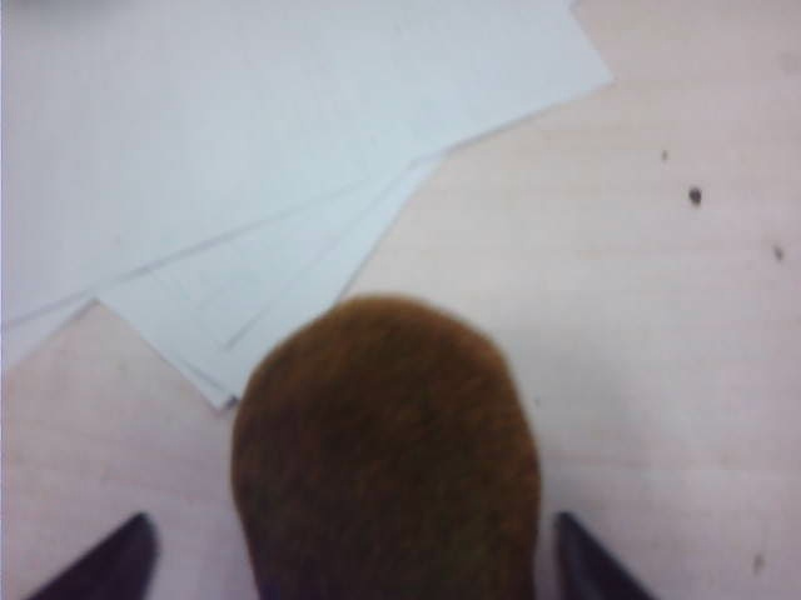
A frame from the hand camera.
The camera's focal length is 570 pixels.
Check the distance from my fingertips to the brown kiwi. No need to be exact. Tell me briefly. From the end effector fingertips to the brown kiwi it is 0.02 m.
